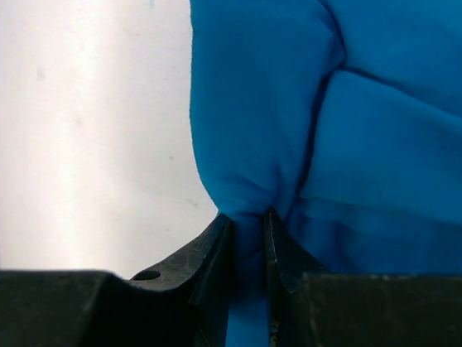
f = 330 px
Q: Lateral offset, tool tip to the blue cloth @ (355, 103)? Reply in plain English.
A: My estimate is 3.9 cm to the right.
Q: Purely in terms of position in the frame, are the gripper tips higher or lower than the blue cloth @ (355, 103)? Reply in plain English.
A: The gripper tips are lower in the frame.
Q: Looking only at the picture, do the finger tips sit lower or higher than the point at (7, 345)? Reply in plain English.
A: In the picture, the finger tips appear higher than the point at (7, 345).
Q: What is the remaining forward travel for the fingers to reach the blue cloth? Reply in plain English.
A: About 1.3 cm along the axis.
